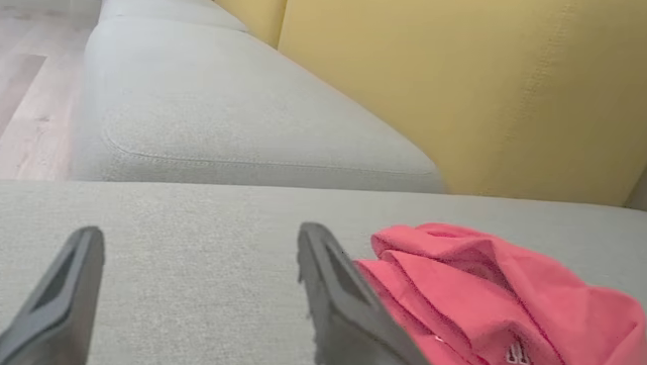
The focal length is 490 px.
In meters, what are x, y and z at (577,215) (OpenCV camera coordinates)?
(0.297, 0.041, 0.675)

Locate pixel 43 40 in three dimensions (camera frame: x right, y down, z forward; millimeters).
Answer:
(-1510, -792, 2456)

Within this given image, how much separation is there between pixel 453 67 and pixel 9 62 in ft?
6.400

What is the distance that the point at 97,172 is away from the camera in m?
0.629

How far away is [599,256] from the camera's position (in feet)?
1.783

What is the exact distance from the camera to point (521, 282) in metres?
0.290

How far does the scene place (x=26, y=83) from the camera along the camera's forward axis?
1.769 m

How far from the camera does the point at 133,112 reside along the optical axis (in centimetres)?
71.0

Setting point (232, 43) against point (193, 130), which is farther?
point (232, 43)

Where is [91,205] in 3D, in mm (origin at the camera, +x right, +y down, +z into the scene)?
(-198, 20, 396)

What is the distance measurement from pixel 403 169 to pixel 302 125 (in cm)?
16.8

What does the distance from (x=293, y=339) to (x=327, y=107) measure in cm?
67.2

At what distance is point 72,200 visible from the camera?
40.0cm

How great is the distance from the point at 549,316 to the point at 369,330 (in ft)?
0.722

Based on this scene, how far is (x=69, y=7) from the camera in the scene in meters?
3.335

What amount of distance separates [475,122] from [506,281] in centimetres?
59.9

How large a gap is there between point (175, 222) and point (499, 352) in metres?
0.251

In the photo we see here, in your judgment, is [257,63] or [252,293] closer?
[252,293]

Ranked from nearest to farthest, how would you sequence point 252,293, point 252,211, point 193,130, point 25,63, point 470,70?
1. point 252,293
2. point 252,211
3. point 193,130
4. point 470,70
5. point 25,63

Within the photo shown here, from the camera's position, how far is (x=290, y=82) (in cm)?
105.3

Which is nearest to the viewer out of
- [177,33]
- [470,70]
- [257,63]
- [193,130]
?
[193,130]

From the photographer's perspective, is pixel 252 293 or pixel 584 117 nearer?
pixel 252 293

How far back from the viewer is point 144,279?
31.7 cm
